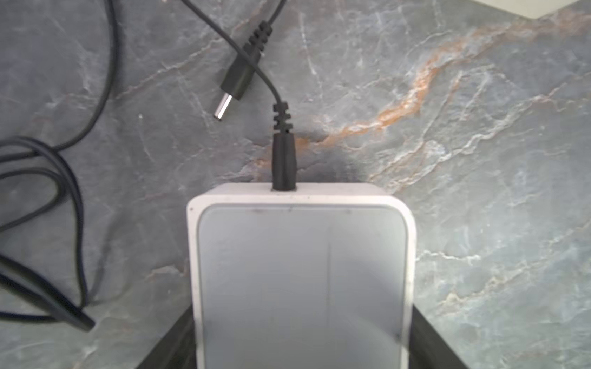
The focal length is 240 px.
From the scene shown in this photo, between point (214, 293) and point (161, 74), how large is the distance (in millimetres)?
74

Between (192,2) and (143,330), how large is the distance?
0.12 meters

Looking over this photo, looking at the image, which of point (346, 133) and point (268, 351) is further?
point (346, 133)

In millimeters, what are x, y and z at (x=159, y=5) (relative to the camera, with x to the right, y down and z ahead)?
(-48, -59, 82)

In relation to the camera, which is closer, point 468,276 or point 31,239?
point 31,239

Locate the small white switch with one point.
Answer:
(300, 260)

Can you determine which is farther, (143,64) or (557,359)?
(557,359)

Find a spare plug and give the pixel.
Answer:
(236, 78)

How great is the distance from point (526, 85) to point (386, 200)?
9.9 centimetres

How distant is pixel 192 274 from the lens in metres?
0.07

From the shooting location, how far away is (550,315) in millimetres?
132

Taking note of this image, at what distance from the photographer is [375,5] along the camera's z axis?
92 millimetres

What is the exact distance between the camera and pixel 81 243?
0.09 meters

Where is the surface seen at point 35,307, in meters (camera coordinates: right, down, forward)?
(-0.099, 0.044, 0.091)

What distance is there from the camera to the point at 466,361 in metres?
0.13

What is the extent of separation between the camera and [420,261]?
0.373ft

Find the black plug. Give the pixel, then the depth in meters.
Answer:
(284,158), 0.078 meters

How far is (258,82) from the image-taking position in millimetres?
90

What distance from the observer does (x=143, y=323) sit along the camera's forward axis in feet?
0.33

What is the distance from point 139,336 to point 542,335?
0.20 metres
